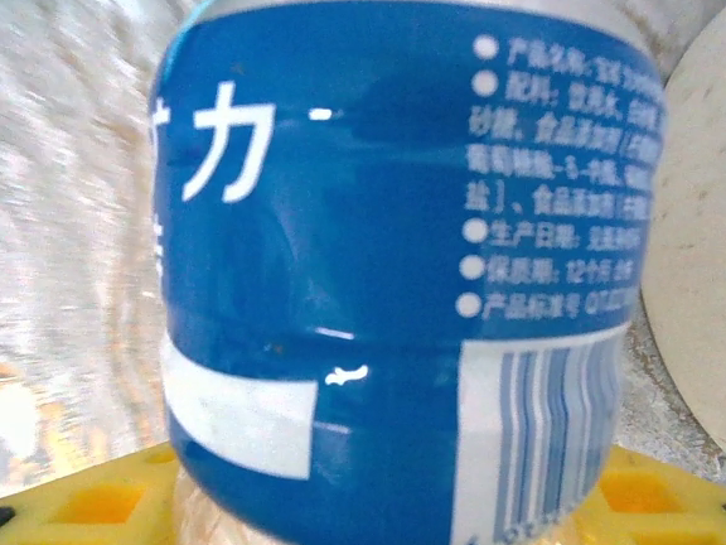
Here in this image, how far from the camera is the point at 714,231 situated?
13.6 centimetres

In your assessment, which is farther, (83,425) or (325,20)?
(83,425)

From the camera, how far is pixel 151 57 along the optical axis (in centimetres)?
15.2

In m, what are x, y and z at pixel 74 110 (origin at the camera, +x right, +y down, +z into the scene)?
(-0.088, -0.050, 0.148)

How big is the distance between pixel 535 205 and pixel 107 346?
13.8 cm

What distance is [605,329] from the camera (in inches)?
2.52

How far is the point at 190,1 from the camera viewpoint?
0.154m

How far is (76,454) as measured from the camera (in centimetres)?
14.6

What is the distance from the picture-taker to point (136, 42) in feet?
0.497

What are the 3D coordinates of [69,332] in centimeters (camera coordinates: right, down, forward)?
(-8.8, 1.8, 14.7)

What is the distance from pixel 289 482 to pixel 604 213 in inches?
1.92

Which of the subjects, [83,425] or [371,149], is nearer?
[371,149]

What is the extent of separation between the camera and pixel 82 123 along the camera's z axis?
0.149 meters

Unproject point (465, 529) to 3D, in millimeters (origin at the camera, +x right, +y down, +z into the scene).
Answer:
(11, 27, 52)

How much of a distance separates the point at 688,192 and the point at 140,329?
17.2 cm

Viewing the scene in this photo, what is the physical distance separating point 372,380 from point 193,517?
1.21 inches

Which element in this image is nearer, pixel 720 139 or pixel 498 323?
pixel 498 323

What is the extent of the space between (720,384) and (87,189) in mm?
202

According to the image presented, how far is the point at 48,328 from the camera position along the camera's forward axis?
14.6 cm

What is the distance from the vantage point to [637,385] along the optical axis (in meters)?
0.174

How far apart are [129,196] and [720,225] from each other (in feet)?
0.560
